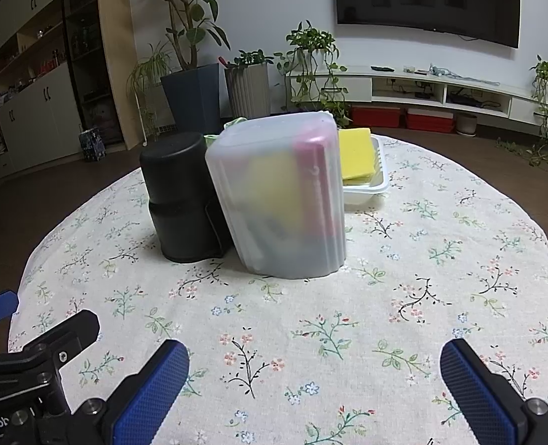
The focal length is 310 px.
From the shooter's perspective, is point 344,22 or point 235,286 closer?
point 235,286

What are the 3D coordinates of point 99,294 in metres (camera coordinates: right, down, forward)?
(-0.189, 0.070, 0.283)

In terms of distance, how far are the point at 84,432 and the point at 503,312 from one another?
0.923 ft

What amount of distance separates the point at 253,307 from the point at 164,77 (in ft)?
6.713

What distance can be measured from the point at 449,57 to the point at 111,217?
7.415 ft

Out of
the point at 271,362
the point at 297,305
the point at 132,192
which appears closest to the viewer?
the point at 271,362

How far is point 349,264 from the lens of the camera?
27.3 centimetres

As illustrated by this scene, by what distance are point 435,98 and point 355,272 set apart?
200.5cm

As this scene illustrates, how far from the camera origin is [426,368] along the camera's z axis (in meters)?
0.174

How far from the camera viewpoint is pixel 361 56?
186.8cm

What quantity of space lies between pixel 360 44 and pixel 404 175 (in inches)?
74.66

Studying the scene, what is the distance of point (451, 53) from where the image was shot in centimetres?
165.9

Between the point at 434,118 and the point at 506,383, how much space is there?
215.0 centimetres

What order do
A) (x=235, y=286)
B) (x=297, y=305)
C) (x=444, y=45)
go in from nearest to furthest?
(x=297, y=305) → (x=235, y=286) → (x=444, y=45)

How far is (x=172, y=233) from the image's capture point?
0.959ft

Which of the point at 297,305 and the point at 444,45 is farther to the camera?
the point at 444,45

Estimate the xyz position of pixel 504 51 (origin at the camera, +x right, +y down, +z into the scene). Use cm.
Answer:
(158.8, -132.4, 148.9)

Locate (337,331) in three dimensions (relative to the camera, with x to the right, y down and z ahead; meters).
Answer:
(0.047, 0.081, 0.215)

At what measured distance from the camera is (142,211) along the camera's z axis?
1.352 feet

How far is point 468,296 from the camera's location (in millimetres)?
218

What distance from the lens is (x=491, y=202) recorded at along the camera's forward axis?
0.328 meters

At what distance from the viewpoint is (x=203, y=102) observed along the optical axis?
193.6 cm

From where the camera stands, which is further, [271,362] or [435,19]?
[435,19]
